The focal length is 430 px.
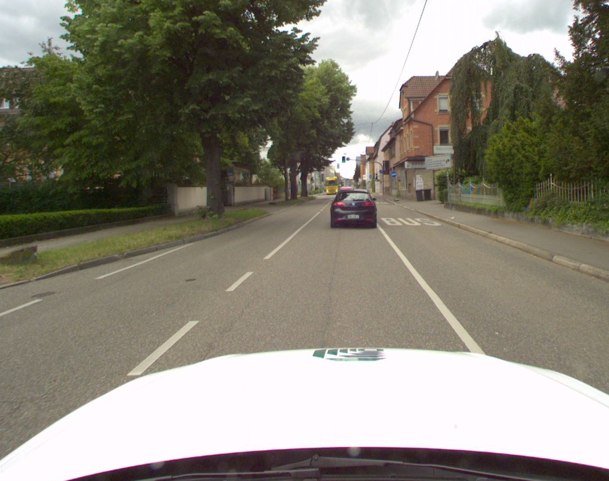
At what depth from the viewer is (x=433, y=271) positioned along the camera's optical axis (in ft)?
25.5

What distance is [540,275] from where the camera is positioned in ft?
23.6

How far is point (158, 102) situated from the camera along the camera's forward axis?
1743 cm

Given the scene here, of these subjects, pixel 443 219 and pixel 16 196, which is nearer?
pixel 443 219

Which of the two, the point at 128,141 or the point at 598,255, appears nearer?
the point at 598,255

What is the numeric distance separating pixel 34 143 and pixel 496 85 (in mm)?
25896

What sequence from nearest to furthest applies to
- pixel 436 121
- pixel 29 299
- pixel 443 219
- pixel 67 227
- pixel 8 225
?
1. pixel 29 299
2. pixel 8 225
3. pixel 67 227
4. pixel 443 219
5. pixel 436 121

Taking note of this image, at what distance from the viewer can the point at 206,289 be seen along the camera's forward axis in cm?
725

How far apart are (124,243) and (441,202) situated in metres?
23.4

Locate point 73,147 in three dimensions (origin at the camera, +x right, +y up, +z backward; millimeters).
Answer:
(-11332, 4630, -22174)

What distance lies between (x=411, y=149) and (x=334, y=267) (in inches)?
1356

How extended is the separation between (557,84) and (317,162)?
154ft

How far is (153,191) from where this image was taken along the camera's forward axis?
2493 centimetres

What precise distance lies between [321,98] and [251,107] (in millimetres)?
29200

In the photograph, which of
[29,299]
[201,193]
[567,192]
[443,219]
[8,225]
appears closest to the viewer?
[29,299]

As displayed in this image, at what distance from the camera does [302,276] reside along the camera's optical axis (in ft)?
24.7

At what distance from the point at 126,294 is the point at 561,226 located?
1128cm

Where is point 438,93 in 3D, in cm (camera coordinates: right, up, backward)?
(1230, 1321, -3718)

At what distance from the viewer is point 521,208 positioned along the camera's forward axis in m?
15.0

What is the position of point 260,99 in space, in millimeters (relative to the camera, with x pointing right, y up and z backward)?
(-1685, 5436, -16596)

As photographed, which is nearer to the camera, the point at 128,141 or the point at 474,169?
the point at 128,141

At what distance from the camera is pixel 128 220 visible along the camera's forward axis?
20.7 m

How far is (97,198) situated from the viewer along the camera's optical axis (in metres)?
25.1
